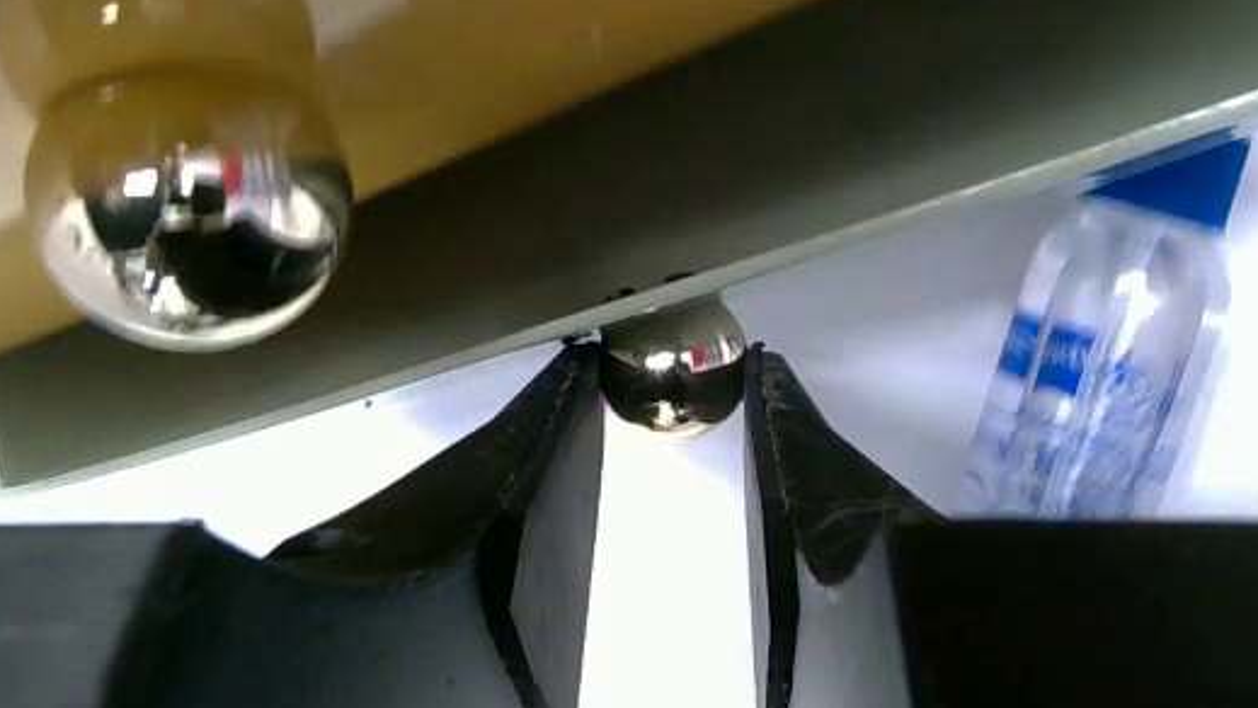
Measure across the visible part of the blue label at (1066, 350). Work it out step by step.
Actual size ≈ 1.3 cm
Endpoints: (1053, 390), (1075, 325)
Apparent size = sqrt((1075 - 1053)^2 + (390 - 325)^2) = 69 px
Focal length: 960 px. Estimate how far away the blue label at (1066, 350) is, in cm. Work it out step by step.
Distance from the camera = focal length * actual size / apparent size = 960 * 1.3 / 69 = 18.1 cm
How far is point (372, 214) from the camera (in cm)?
14.0
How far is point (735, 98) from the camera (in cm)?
11.4
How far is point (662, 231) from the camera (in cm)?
11.7
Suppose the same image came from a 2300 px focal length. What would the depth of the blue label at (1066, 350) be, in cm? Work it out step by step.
Distance from the camera = focal length * actual size / apparent size = 2300 * 1.3 / 69 = 43.3 cm
